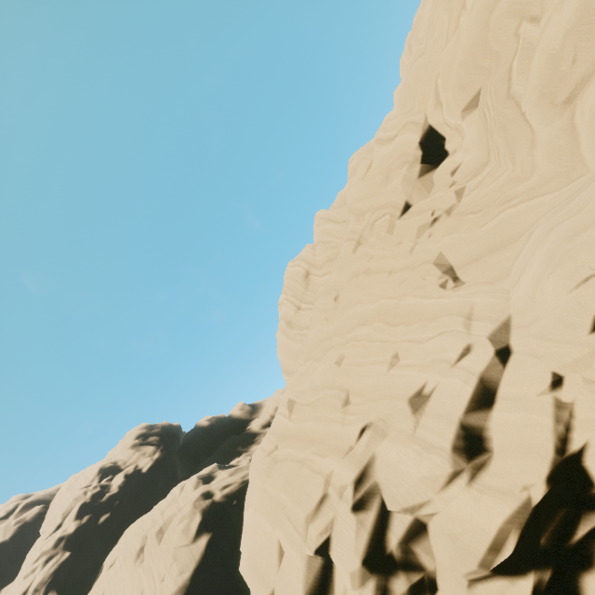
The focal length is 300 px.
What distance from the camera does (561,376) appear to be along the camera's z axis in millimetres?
8125

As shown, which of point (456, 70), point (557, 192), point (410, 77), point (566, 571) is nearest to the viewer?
point (566, 571)

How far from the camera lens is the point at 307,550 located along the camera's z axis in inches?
383

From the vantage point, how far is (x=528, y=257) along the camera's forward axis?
32.3 feet

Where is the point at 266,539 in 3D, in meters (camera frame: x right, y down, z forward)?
(-1.16, 9.00, 11.05)

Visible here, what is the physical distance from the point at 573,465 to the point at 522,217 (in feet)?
27.3

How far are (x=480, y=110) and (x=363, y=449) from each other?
15141 millimetres

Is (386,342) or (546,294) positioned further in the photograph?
(386,342)

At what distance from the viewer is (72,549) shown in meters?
50.8

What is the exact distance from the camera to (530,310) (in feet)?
30.3

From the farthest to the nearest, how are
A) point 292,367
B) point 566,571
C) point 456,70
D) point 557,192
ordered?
point 292,367
point 456,70
point 557,192
point 566,571

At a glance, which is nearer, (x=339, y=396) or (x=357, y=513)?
(x=357, y=513)

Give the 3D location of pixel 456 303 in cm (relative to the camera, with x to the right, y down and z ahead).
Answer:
(608, 23, 1135)

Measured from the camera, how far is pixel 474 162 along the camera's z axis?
48.0 ft

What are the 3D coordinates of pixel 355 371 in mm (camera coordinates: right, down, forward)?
(2489, 3166, 12742)

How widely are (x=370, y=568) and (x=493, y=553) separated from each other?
3.55 m

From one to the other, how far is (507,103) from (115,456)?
298ft

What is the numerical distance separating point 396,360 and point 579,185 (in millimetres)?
8252

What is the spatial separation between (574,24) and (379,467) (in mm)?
14652

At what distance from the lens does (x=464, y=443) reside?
858 cm

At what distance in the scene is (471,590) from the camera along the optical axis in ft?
25.3

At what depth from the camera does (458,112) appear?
1422 centimetres

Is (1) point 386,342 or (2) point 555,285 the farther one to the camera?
(1) point 386,342
